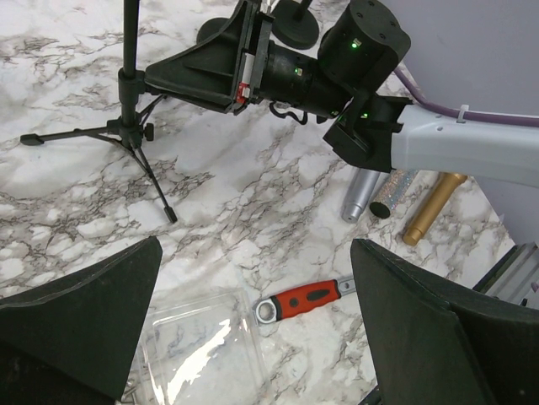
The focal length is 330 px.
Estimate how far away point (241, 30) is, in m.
0.31
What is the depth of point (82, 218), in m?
0.39
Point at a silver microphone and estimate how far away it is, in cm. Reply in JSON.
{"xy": [365, 194], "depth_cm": 54.4}
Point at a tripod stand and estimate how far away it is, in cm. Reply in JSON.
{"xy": [129, 76], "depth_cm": 29.7}
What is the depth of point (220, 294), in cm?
42.4
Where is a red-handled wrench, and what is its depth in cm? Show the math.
Location: (308, 299)
Endpoints: (300, 286), (308, 311)
Size in the image = sqrt((308 - 300)^2 + (311 - 286)^2) = 26 px
Actual size ≈ 3.5 cm
Distance = focal length * actual size / size in the image = 330 * 3.5 / 26 = 44.4 cm
